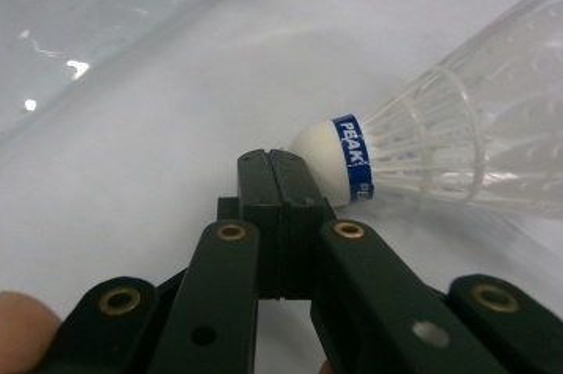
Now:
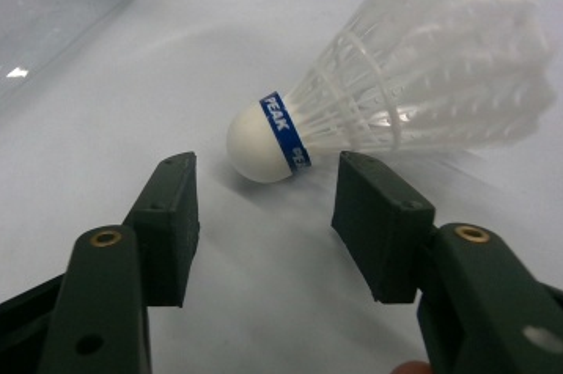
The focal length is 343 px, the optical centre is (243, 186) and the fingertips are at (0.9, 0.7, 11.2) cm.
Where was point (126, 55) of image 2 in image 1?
[226, 45]
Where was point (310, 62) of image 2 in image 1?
[401, 89]
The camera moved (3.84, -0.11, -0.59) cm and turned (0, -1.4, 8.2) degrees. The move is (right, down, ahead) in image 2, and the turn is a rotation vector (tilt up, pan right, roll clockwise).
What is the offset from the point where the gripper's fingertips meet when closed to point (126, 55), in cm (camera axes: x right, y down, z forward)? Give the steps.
Match in image 1: (226, 45)
Lens distortion: small
With the camera's turn undone = (226, 45) rotated by (0, 1.4, -8.2) degrees = (214, 48)
Parallax in x = 214 - 126 = 88 px
Pixels from centre = 214 - 243 = -29 px
Depth = (focal length · move right - pixels from centre · move ahead) / parallax = (343 · 3.84 - (-29) · (-0.59)) / 88 = (1317.12 - 17.11) / 88 = 1300.01 / 88 = 14.8 cm
Right of the camera = (x - centre x) · depth / focal length = (126 - 243) · 14.8 / 343 = -5.0 cm
Down from the camera = (y - centre y) · depth / focal length = (55 - 186) · 14.8 / 343 = -5.7 cm
Offset = (right, down, depth) - fingertips = (-5.0, -5.7, 14.8) - (0.9, 0.7, 11.2) = (-5.9, -6.4, 3.6) cm
Would closing now pinch that exact spot? no
